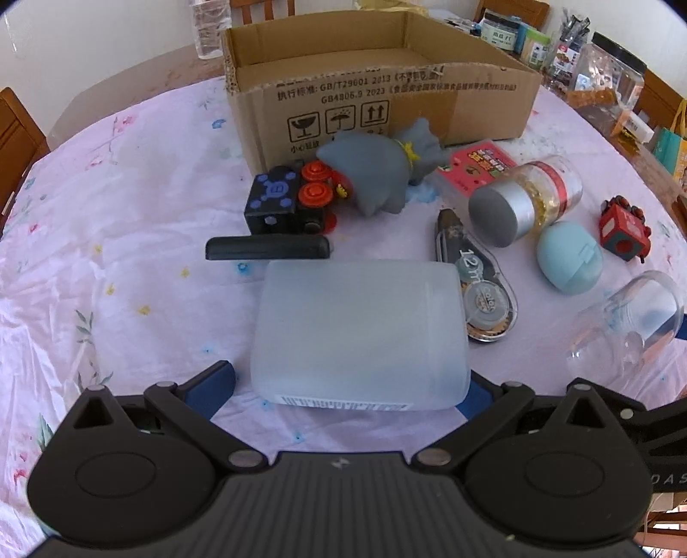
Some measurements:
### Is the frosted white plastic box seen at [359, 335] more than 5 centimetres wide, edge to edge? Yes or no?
yes

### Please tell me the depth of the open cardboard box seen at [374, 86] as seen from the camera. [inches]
6.6 inches

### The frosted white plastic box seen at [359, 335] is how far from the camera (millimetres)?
120 millimetres

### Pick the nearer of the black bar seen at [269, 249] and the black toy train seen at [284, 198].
the black bar

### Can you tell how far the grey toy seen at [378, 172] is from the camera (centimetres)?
16.8 centimetres

